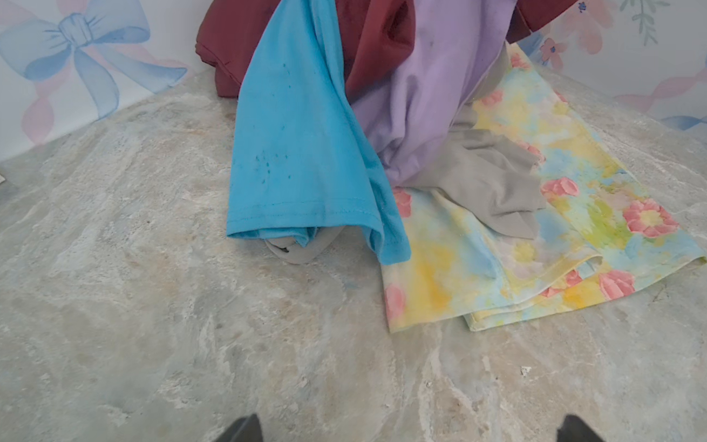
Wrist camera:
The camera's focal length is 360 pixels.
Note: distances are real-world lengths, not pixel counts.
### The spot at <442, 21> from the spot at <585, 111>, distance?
approx. 11.4 inches

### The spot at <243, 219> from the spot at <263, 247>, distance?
approx. 2.1 inches

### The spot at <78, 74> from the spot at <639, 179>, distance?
approx. 25.7 inches

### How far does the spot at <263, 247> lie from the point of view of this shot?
approx. 13.8 inches

